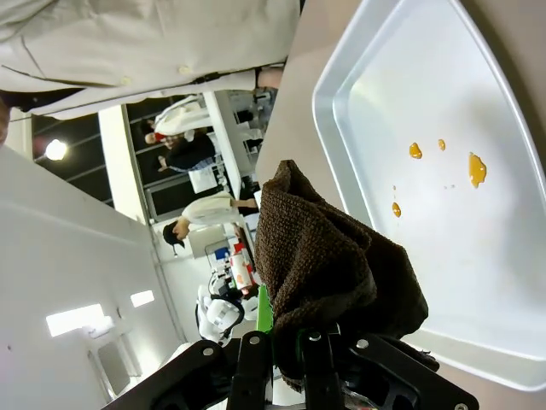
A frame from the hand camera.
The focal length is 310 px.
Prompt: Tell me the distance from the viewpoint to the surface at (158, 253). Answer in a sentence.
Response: It's about 5518 millimetres away.

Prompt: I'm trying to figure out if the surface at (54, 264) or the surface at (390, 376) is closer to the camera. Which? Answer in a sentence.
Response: The surface at (390, 376) is in front.

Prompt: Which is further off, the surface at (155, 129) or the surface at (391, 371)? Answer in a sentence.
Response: The surface at (155, 129) lies farther out.

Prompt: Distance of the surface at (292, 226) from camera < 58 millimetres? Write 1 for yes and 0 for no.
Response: 0

